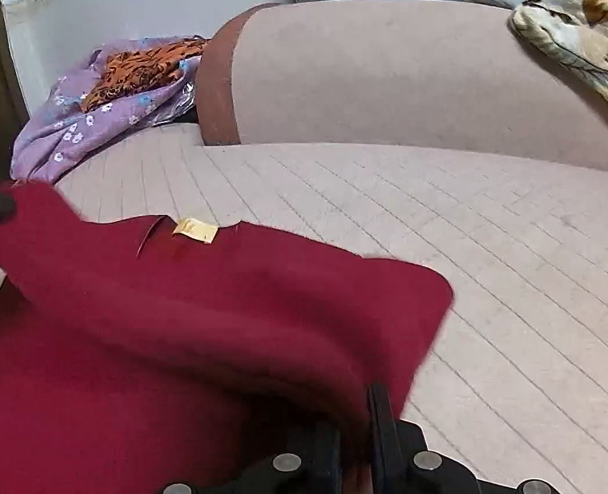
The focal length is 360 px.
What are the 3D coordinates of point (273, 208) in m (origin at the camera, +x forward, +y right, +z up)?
(0.351, -0.030, 0.038)

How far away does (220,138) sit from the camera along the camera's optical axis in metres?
0.55

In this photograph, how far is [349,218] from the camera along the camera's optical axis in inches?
12.64

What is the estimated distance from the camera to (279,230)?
0.981 feet

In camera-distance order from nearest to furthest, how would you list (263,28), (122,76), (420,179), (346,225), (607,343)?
(607,343) < (346,225) < (420,179) < (263,28) < (122,76)

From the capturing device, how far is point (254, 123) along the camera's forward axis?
0.53 m

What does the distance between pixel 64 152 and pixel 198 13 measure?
1.491ft

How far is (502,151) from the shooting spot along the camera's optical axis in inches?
17.08

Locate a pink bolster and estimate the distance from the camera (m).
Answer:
[402,85], 0.438 m

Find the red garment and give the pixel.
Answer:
[122, 365]

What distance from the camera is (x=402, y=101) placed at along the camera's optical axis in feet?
1.47

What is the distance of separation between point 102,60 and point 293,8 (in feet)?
1.75

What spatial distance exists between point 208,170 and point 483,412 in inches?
16.24

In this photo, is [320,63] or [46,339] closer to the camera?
[46,339]

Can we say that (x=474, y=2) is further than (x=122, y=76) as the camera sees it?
No

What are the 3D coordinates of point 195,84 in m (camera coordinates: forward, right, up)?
(0.556, -0.191, 0.283)

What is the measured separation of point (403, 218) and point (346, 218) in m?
0.05

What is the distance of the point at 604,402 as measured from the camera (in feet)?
0.48

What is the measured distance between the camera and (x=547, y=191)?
0.33 metres
